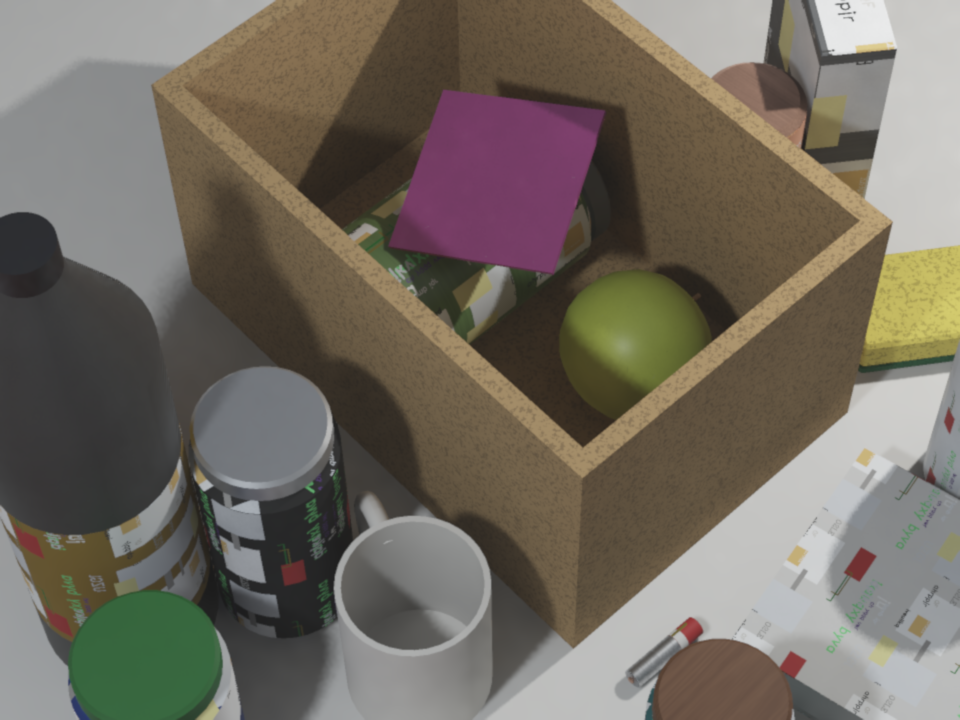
**Question:** Report the depth value at the bottle located at (89, 440). [cm] A rough figure will do.
**Answer:** 93 centimeters.

**Question:** Camera distance of the battery located at (663, 652)? [cm] A rough figure will do.
**Answer:** 112 centimeters.

**Question:** Depth of the mug located at (414, 609) from the viewer? [cm] A rough figure will do.
**Answer:** 114 centimeters.

**Question:** How far would I have to move to get from the surface at (284, 147) to the bottle located at (89, 440) in a straight line? [cm] A rough figure will do.
**Answer:** 32 centimeters.

**Question:** Ranking the surface at (365, 183) and the surface at (122, 594) by distance from the camera, which comes out farther?
**Answer:** The surface at (365, 183).

**Question:** What's the camera's distance to the tile located at (498, 181)? [cm] A rough figure will do.
**Answer:** 115 centimeters.

**Question:** What's the as-the-crow-flies distance from the mug located at (414, 609) to the tile located at (498, 181)? [cm] A rough figure will do.
**Answer:** 22 centimeters.

**Question:** Can you estimate how far the surface at (554, 417) is from the battery located at (663, 652)? [cm] A rough figure will do.
**Answer:** 15 centimeters.

